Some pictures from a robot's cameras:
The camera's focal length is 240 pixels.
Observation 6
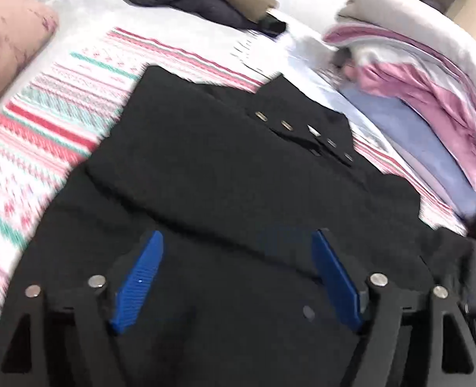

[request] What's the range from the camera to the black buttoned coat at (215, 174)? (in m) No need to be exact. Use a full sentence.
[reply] The black buttoned coat at (215, 174) has a depth from the camera of 0.25 m.
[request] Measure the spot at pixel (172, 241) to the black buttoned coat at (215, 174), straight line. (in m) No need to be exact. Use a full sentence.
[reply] Going straight from the spot at pixel (172, 241) to the black buttoned coat at (215, 174) covers 0.08 m.
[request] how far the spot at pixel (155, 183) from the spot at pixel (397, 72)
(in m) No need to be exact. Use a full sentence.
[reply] The Euclidean distance from the spot at pixel (155, 183) to the spot at pixel (397, 72) measures 0.57 m.
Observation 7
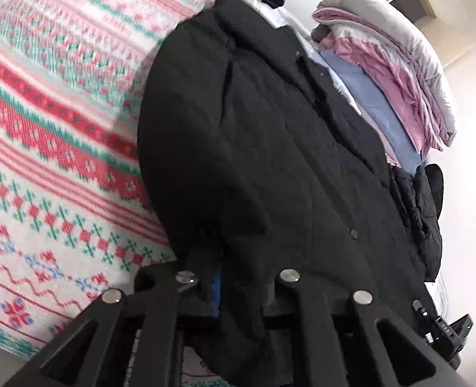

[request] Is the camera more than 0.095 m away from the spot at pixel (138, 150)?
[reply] yes
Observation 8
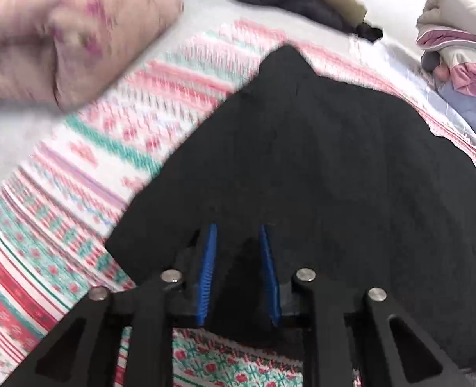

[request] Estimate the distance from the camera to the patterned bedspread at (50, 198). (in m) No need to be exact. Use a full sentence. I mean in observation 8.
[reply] From the look of it, the patterned bedspread at (50, 198) is 0.16 m from the camera.
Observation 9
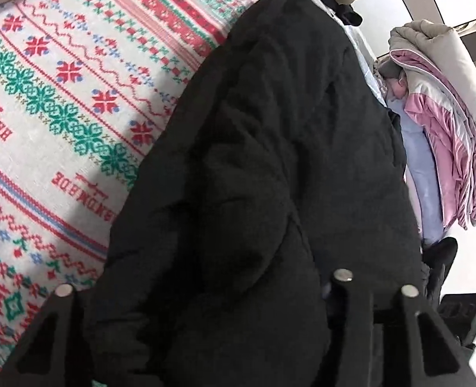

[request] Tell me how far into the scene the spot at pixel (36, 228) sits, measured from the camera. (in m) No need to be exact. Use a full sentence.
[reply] Relative to the camera, the spot at pixel (36, 228) sits at a depth of 0.07 m.
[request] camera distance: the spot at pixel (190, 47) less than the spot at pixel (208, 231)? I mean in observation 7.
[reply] no
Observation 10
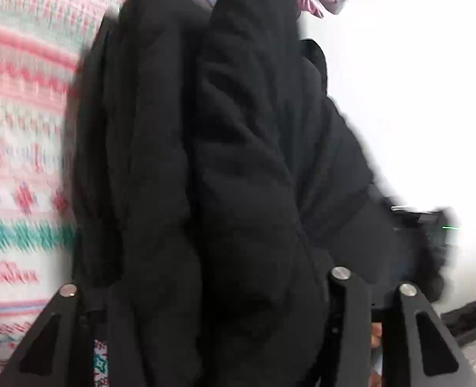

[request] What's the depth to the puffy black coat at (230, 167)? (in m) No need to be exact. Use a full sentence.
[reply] Seen from the camera, the puffy black coat at (230, 167) lies at a depth of 0.09 m.
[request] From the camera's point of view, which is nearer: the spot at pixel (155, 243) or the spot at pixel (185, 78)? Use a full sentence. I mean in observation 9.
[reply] Weighing the spot at pixel (155, 243) against the spot at pixel (185, 78) for camera distance, the nearer is the spot at pixel (155, 243).
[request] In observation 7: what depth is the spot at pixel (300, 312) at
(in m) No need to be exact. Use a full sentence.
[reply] The distance from the camera to the spot at pixel (300, 312) is 0.07 m.
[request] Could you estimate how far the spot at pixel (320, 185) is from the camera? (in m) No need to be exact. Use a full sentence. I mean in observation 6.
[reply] Looking through the camera, the spot at pixel (320, 185) is about 0.31 m away.
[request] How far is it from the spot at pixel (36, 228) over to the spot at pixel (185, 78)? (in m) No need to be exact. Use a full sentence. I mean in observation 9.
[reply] Between the spot at pixel (36, 228) and the spot at pixel (185, 78), the distance is 0.12 m.
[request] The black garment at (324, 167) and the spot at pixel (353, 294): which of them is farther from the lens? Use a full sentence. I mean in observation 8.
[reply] Ranking the black garment at (324, 167) and the spot at pixel (353, 294) by depth, the farther comes out as the black garment at (324, 167).
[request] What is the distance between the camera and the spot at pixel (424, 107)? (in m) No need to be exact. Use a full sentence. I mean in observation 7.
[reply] The spot at pixel (424, 107) appears at a camera distance of 0.69 m.
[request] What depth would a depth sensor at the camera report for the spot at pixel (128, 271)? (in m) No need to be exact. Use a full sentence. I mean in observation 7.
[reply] The distance from the camera to the spot at pixel (128, 271) is 0.12 m.
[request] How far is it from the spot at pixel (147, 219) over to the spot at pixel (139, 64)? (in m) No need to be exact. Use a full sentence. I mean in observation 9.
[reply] A straight line from the spot at pixel (147, 219) to the spot at pixel (139, 64) would be 0.10 m long.
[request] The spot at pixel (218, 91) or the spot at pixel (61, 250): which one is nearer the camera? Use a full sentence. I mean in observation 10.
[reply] Looking at the spot at pixel (218, 91) and the spot at pixel (61, 250), the camera sits closer to the spot at pixel (218, 91).
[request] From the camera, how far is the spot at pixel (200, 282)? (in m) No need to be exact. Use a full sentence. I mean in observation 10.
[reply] In camera coordinates, the spot at pixel (200, 282) has a depth of 0.08 m.
